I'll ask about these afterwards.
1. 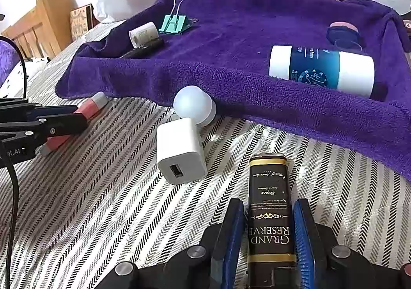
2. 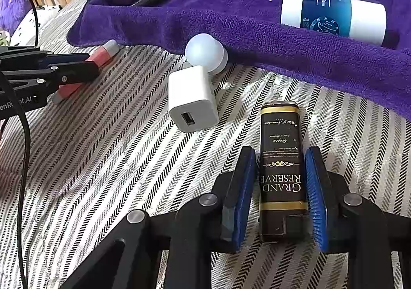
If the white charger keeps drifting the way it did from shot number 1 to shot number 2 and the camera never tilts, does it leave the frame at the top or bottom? Top.
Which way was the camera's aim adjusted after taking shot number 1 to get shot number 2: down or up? Down.
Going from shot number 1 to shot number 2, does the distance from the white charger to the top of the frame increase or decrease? Decrease.
